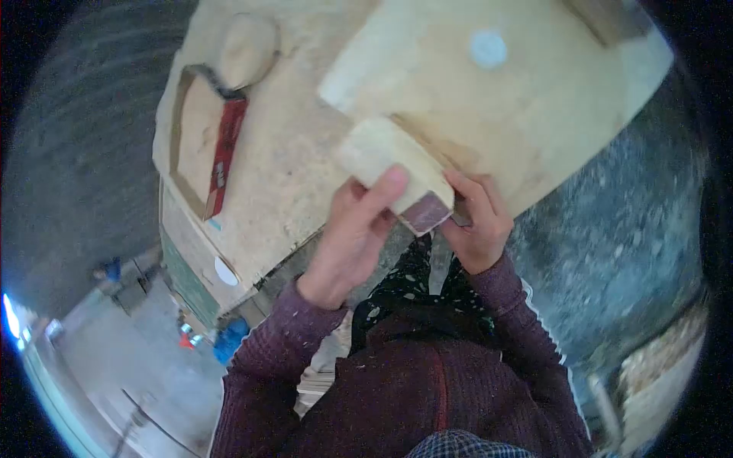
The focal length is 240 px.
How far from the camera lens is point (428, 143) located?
25.2 cm

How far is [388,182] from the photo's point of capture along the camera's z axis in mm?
181

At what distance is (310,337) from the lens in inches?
8.62

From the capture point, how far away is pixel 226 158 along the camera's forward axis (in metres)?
0.42

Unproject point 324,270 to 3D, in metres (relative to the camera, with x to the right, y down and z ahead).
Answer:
(-0.030, 0.034, 0.200)

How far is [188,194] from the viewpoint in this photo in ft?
1.80

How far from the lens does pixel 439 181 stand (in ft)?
0.72

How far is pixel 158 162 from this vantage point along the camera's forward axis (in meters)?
0.58

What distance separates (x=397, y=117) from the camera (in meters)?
0.25

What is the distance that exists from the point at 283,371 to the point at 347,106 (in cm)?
33.6

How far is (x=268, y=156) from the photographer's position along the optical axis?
397 mm

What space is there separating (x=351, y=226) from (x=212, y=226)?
24.43 inches

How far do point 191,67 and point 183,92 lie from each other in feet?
0.26

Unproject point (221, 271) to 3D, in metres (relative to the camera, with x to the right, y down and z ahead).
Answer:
(-0.479, 0.140, 0.713)

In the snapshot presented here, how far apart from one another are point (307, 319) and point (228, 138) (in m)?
0.38

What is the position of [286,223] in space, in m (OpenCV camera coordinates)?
(-0.145, -0.015, 0.457)
